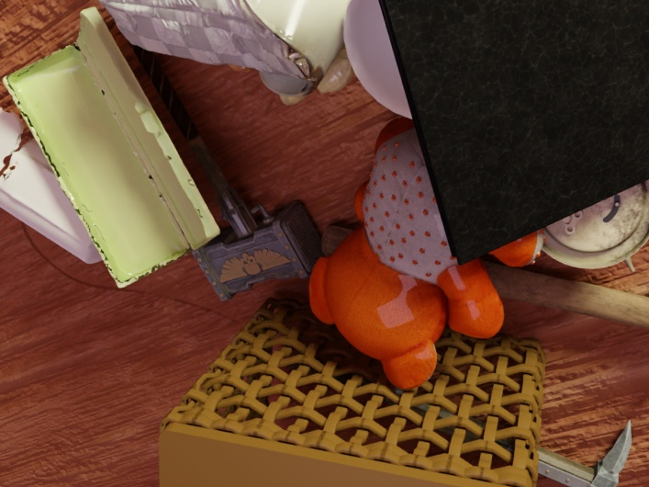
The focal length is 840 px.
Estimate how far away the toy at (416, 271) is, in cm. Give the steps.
Endpoints: (385, 125), (492, 337)
True span ≈ 17.1 cm
Span in pixels = √((492 − 385)² + (337 − 125)²) = 237 px
Distance from the camera = focal length × true span ÷ span in pixels = 840 × 17.1 ÷ 237 = 60.6 cm
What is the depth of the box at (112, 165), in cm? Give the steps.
Endpoints: (80, 13), (209, 241)
True span ≈ 20.2 cm
Span in pixels = √((209 − 80)² + (241 − 13)²) = 262 px
Distance from the camera = focal length × true span ÷ span in pixels = 840 × 20.2 ÷ 262 = 64.8 cm
